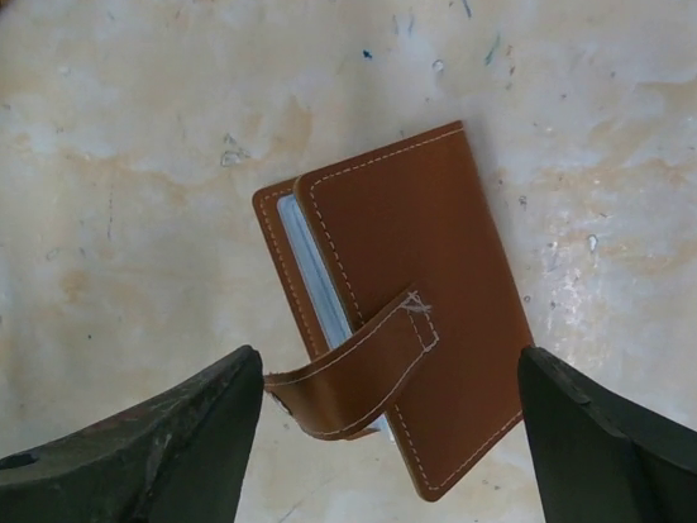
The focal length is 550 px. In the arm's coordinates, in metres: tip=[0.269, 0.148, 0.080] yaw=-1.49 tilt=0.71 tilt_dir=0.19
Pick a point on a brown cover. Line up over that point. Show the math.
Brown cover: pixel (420, 369)
Spot straight below the gripper: (393, 356)
Error right in the picture ~ 0.006 m
Error up in the picture ~ -0.007 m
Picture right, in the arm's axes = (cos(yaw), sin(yaw)) = (cos(-1.49), sin(-1.49)) = (0.081, -0.997)
Picture up, in the arm's axes = (-sin(yaw), cos(yaw)) = (0.997, 0.081)
Move = error right * picture right + error up * picture up = 0.006 * (0.081, -0.997) + (-0.007) * (0.997, 0.081) = (-0.006, -0.007) m
Goal = tip + move = (0.269, 0.148) + (-0.006, -0.007) = (0.263, 0.141) m
Length of the move = sqrt((-0.006)**2 + (-0.007)**2) = 0.009 m
Lined up before moving (within 0.02 m)? 0.009 < 0.02, so yes
